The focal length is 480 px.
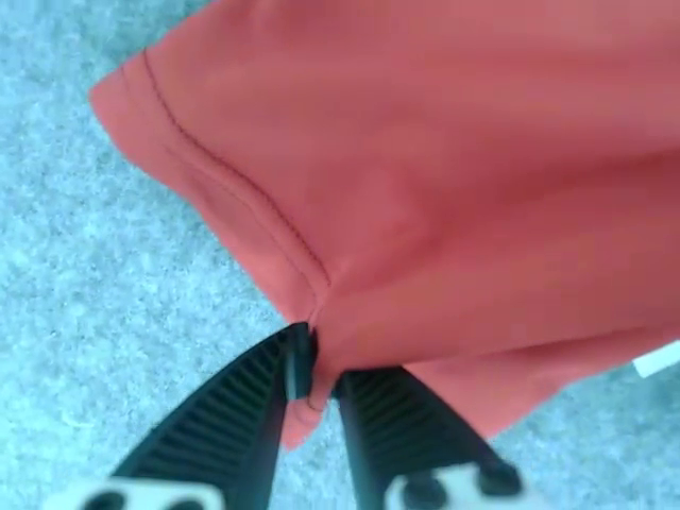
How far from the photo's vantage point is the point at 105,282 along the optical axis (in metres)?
0.17

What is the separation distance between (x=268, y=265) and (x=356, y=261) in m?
0.03

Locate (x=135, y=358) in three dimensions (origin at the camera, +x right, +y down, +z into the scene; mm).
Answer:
(-74, 37, 175)

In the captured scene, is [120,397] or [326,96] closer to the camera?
[326,96]

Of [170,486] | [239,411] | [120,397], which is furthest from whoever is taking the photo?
[120,397]

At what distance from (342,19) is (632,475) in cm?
17.0

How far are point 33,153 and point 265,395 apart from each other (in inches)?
4.64

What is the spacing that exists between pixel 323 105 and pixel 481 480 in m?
0.10

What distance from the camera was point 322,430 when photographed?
0.566 ft

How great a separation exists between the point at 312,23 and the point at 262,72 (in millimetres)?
18

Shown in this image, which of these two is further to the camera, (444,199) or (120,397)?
(120,397)

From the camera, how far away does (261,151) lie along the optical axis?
13.5cm

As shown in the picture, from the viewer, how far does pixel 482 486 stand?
0.07m

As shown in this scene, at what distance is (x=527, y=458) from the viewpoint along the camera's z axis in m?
0.17

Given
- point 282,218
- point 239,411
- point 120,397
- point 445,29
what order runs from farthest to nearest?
point 120,397 → point 282,218 → point 445,29 → point 239,411

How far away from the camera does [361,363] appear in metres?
0.12

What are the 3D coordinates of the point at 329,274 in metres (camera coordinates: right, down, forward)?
(-0.002, 0.006, 0.143)

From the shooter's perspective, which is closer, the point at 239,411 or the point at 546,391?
the point at 239,411

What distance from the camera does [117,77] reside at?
0.14 meters

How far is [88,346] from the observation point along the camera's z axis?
0.18 m

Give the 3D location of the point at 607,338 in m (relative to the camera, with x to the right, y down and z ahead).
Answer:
(0.076, 0.023, 0.136)

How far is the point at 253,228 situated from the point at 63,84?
0.244 feet

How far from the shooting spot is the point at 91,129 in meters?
0.15
